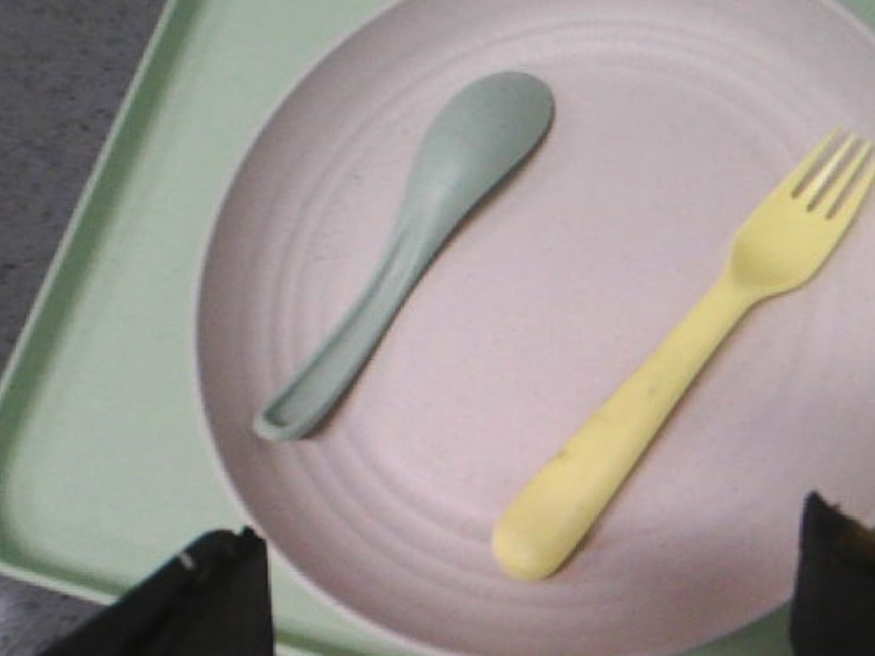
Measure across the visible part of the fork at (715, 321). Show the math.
Real size ≈ 16.4 cm
Endpoints: (502, 567), (870, 143)
Apparent size = √((870 − 502)² + (567 − 143)²) = 561 px
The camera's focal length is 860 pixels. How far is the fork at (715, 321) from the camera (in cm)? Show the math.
Depth = focal length × real size ÷ apparent size = 860 × 16.4 ÷ 561 = 25.1 cm
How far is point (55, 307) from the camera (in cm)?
31.9
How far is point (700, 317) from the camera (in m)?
0.254
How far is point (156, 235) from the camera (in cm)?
32.3
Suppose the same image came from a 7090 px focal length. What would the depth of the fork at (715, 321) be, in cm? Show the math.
Depth = focal length × real size ÷ apparent size = 7090 × 16.4 ÷ 561 = 207.3 cm
